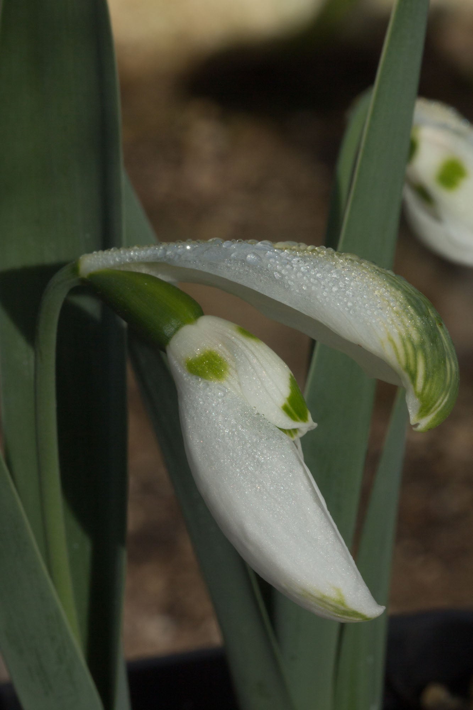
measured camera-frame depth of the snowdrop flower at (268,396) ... 3.6 inches.
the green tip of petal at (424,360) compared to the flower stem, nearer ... The green tip of petal.
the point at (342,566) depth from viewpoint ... 3.5 inches.
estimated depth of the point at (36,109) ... 4.4 inches.
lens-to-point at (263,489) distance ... 3.5 inches.
